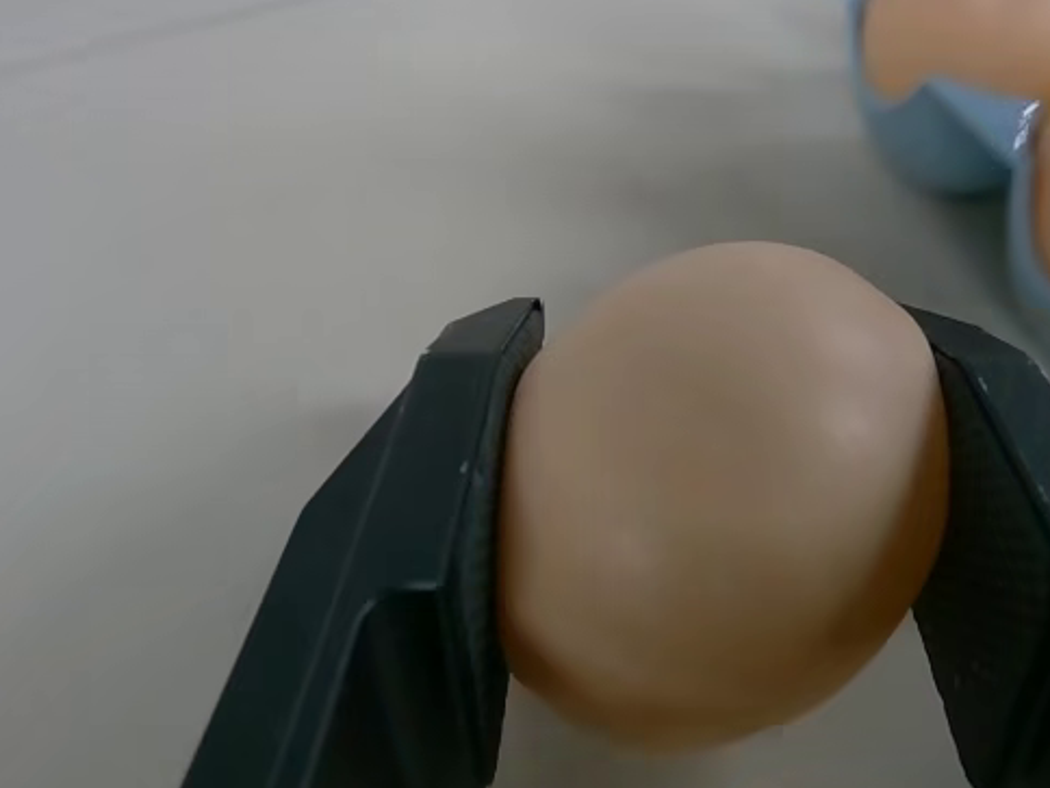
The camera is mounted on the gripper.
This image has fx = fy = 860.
Input: Measure the width of the smooth tan egg at (723, 500) from the image.
[A] 67 millimeters [B] 22 millimeters [C] 38 millimeters [D] 116 millimeters
Output: C
Input: The smooth tan egg at (723, 500) is how far from the camera?
[A] 67 millimeters [B] 39 millimeters [C] 23 millimeters
Output: A
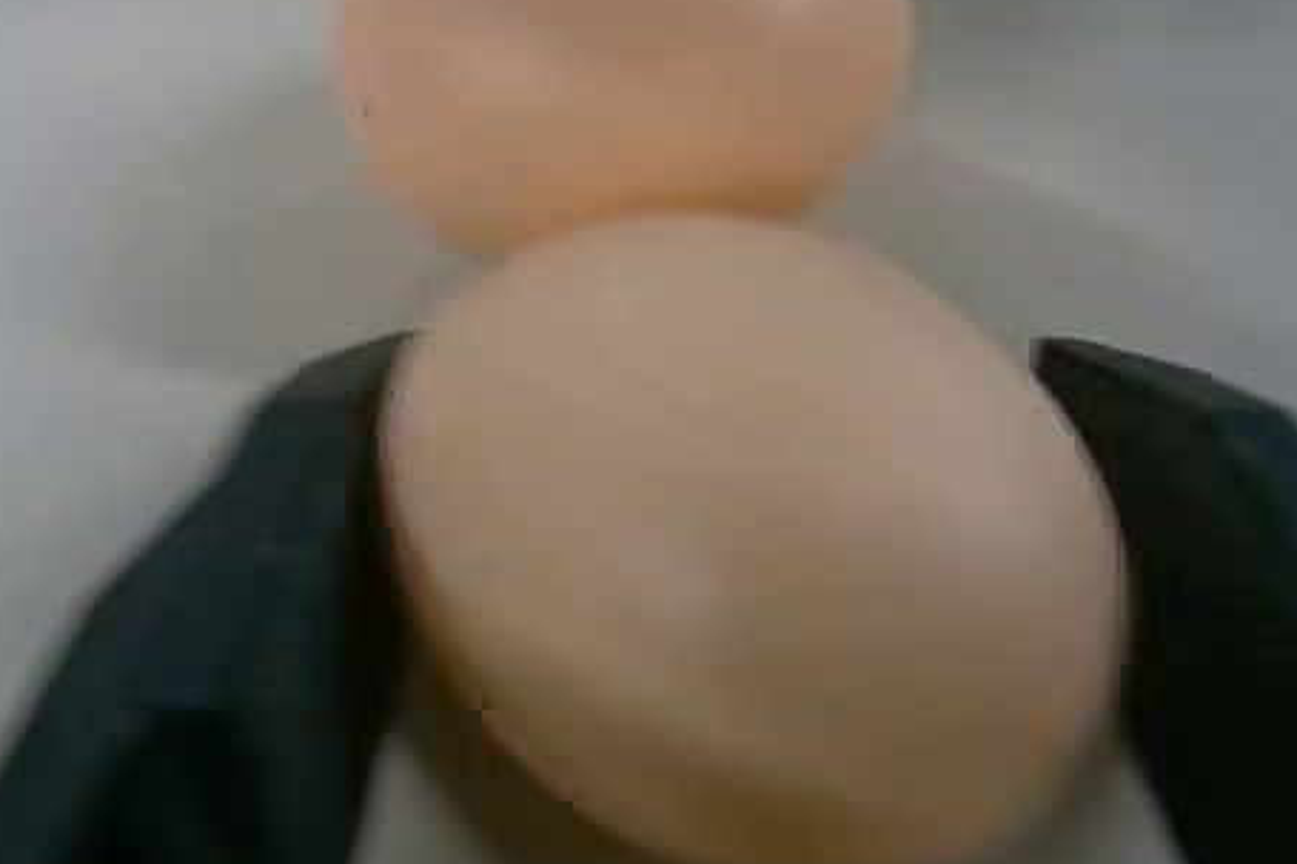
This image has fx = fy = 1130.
Input: The smooth tan egg at (762, 554) is how far from the camera?
[A] 238 millimeters [B] 155 millimeters [C] 101 millimeters [D] 66 millimeters
Output: D
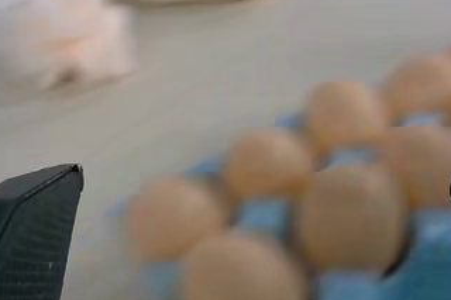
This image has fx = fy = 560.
Input: The smooth tan egg at (175, 211) is how far from the camera?
[A] 112 millimeters [B] 63 millimeters [C] 200 millimeters
Output: C
